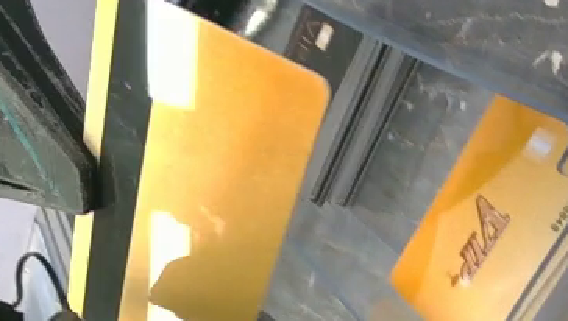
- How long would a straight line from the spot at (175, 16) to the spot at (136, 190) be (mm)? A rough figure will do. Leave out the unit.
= 36
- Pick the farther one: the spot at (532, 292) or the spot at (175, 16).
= spot at (532, 292)
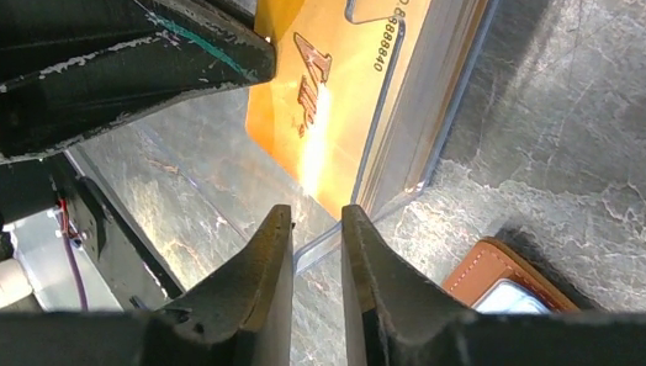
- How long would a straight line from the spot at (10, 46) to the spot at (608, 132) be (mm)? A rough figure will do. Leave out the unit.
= 151
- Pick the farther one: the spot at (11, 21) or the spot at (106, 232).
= spot at (106, 232)
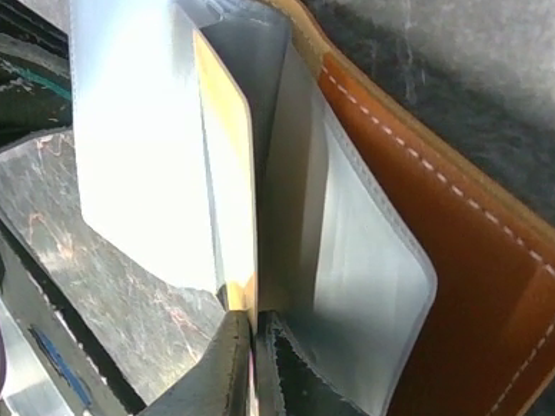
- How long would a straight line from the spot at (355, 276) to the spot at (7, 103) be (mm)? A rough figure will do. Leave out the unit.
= 110
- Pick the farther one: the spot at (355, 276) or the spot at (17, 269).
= spot at (17, 269)
